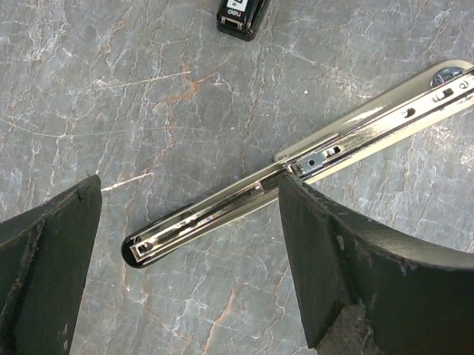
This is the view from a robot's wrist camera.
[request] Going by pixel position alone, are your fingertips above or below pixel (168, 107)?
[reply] below
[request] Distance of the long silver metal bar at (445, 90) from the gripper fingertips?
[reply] 8.1 inches
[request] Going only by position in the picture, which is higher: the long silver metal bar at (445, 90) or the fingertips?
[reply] the long silver metal bar at (445, 90)
